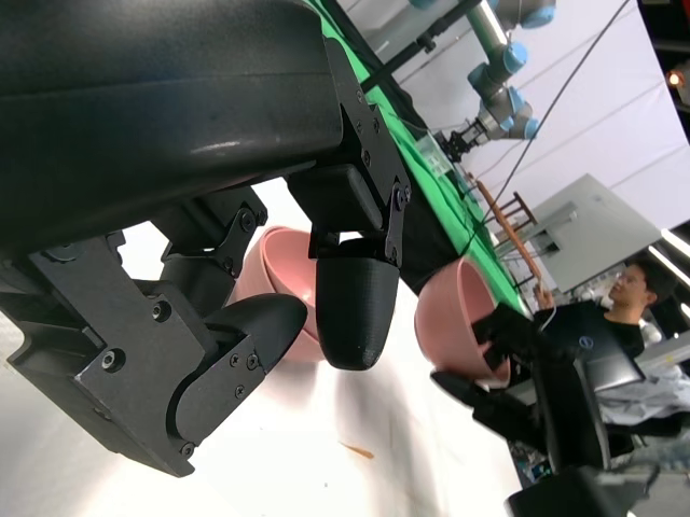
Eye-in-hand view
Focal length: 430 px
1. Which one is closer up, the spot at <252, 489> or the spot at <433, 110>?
the spot at <252, 489>
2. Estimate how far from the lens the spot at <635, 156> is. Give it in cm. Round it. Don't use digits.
two hundred thirty-one centimetres
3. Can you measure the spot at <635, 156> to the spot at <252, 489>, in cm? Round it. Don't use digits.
two hundred seventy centimetres
